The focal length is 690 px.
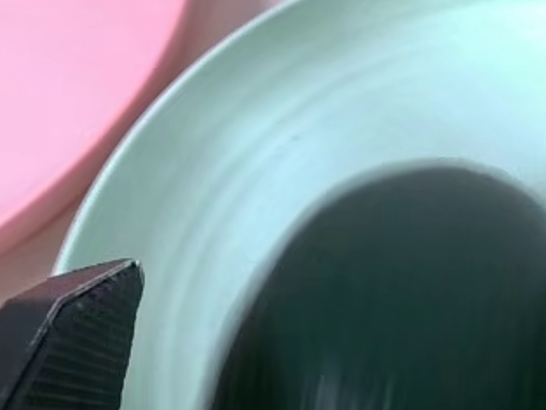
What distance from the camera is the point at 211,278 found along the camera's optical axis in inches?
6.11

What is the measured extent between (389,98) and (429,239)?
0.08 m

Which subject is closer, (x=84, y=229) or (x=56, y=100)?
(x=84, y=229)

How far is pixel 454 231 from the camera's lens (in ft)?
0.34

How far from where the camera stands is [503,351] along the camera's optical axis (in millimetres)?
94

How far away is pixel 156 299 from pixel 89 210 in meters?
0.02

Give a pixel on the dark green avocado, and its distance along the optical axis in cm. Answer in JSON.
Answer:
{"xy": [403, 384], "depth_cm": 9.0}

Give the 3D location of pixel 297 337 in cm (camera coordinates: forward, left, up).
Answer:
(9.8, -0.4, -1.9)

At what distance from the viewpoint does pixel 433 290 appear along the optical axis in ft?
0.32

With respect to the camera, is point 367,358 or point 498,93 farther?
point 498,93

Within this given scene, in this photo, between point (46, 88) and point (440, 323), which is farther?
point (46, 88)

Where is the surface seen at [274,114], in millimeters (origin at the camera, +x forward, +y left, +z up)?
(175, -1, 23)

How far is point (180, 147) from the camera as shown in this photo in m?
0.17

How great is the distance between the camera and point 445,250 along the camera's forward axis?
10.2 cm

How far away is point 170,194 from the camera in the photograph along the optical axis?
0.16 meters

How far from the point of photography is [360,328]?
96mm

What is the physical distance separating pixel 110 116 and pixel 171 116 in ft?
0.09
